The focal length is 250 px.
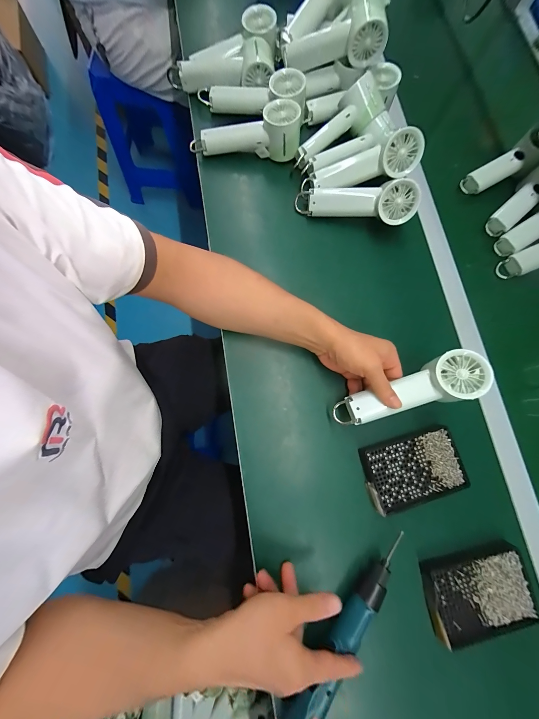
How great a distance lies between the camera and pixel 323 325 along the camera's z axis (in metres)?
0.34

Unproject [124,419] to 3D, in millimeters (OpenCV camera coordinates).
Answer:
(-189, 78, 331)

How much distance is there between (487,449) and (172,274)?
0.55 meters

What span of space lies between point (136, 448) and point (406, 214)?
546mm

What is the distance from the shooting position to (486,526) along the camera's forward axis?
0.38m

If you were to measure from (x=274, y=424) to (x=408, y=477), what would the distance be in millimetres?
207

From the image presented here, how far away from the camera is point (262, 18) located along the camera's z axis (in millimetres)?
467

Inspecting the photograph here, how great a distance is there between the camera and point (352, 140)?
0.45m

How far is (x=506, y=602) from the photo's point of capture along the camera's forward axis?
34.0 cm

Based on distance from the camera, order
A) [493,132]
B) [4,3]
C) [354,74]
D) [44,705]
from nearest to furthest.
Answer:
1. [44,705]
2. [354,74]
3. [493,132]
4. [4,3]

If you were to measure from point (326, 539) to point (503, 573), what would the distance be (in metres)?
0.24

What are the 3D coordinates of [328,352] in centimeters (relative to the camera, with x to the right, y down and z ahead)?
(8.3, -1.0, 35.8)

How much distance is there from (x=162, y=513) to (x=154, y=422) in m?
0.20

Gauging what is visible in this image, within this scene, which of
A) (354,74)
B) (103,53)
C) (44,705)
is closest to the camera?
(44,705)

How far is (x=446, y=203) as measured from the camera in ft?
1.76

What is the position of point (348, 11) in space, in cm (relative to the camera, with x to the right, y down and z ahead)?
(13.7, -60.3, 44.0)

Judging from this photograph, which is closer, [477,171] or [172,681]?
[172,681]

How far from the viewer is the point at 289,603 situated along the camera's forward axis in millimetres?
272

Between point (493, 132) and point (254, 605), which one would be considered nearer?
point (254, 605)

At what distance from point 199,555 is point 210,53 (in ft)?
2.94

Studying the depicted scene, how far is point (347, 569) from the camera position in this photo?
34.0 cm

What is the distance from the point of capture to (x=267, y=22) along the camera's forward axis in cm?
47.3

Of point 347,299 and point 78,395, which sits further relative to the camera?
point 347,299
